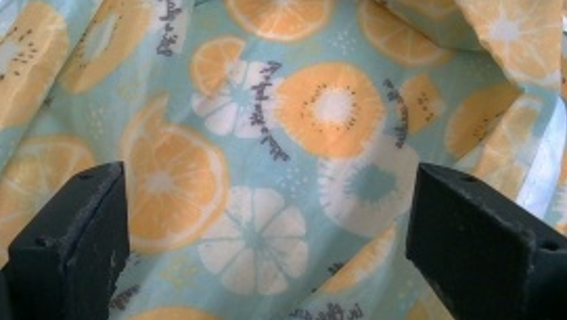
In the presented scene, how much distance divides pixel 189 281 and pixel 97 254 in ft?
0.28

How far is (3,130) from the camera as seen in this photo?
0.408 ft

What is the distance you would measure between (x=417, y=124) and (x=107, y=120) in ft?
0.42

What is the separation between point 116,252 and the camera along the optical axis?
0.292 ft

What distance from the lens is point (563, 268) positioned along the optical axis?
7.2 centimetres

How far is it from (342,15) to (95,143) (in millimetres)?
135

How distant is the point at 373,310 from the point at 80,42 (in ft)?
0.42

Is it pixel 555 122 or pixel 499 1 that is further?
pixel 499 1

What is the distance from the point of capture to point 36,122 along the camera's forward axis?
149 millimetres

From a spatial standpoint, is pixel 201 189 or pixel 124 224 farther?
pixel 201 189

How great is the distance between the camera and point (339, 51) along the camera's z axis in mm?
212

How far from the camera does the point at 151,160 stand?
176mm

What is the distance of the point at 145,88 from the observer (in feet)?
0.48

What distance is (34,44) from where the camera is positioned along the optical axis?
13.3 cm

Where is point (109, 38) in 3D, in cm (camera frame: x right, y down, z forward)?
(-5.9, -4.1, 14.9)

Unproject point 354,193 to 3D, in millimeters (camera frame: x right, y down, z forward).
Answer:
(27, 13, 181)

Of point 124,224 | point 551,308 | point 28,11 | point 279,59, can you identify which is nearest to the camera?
point 551,308
